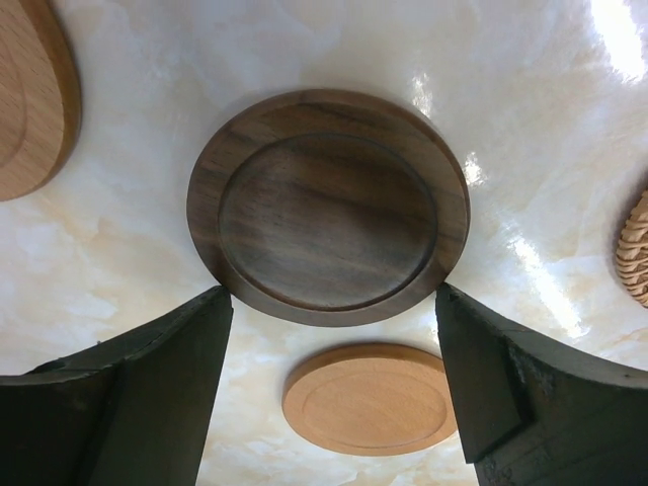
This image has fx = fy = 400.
Looking at this photo, would you say pixel x=350, y=92 is nearer to the camera than pixel x=109, y=314?
yep
Taking depth into account, what's the distance between pixel x=350, y=92 and pixel x=152, y=357 (centimeters)? Number only.
8.2
Need depth of pixel x=408, y=101 from the camera. (Unit: centimeters) Number only.
10.7
How far does the camera sit from pixel x=237, y=432 (centimeters)? Number only.
22.3
Camera distance of pixel x=629, y=33 (centimeters)? Number only.
9.5
